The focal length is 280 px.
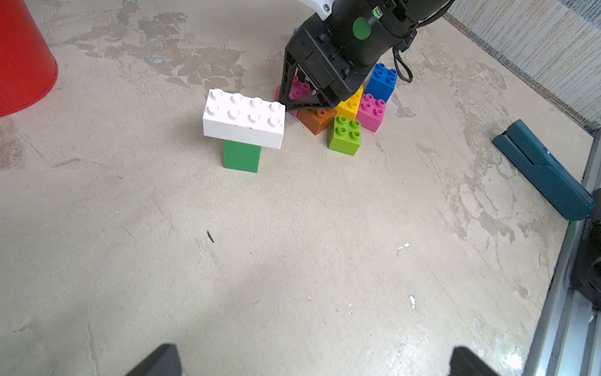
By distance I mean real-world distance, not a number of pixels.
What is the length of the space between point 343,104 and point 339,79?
8.0 cm

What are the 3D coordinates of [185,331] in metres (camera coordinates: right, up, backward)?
(-0.079, -0.094, -0.198)

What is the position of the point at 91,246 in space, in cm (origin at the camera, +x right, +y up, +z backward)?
(-15.1, -4.1, -21.5)

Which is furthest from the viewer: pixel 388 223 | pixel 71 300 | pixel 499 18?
pixel 499 18

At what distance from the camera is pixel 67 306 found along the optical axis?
0.193 m

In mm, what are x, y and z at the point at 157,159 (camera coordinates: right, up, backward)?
(-125, 23, -261)

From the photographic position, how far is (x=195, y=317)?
204 millimetres

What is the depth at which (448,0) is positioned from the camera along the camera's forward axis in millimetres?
193

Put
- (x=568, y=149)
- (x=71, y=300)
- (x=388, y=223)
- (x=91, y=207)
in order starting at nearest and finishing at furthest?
(x=71, y=300)
(x=91, y=207)
(x=388, y=223)
(x=568, y=149)

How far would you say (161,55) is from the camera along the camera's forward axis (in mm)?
328

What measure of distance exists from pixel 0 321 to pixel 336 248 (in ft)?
0.756

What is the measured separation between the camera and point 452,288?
0.260 metres

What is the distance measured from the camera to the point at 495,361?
0.231 metres

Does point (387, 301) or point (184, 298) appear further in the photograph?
point (387, 301)

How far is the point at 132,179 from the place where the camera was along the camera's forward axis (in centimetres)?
24.7

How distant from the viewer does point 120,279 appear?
208 mm

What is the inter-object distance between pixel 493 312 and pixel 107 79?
0.433m

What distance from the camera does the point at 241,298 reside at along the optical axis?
0.710 feet

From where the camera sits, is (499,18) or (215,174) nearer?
(215,174)

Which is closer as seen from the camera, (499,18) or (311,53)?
(311,53)

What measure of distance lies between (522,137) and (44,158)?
1.710 feet

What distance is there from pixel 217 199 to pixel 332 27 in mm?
168

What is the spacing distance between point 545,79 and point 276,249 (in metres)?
0.648
